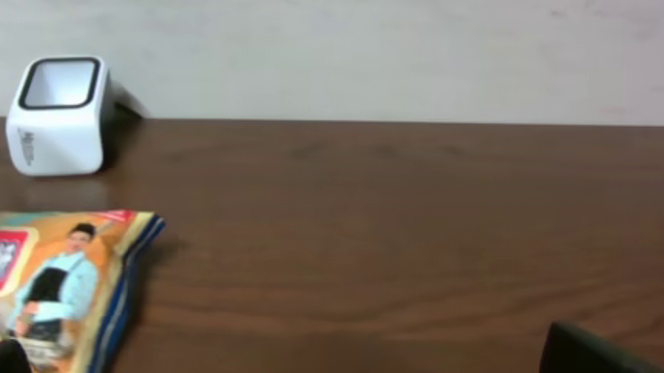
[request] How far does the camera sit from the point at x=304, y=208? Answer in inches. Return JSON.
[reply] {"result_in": 17.6}
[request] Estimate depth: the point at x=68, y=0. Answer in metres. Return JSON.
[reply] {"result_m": 0.522}
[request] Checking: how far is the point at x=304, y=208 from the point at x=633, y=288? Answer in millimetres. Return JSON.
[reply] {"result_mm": 255}
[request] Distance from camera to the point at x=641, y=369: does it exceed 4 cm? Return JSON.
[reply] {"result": true}
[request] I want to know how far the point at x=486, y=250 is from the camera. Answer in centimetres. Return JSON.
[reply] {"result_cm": 41.0}
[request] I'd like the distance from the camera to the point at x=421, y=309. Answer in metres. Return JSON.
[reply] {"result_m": 0.348}
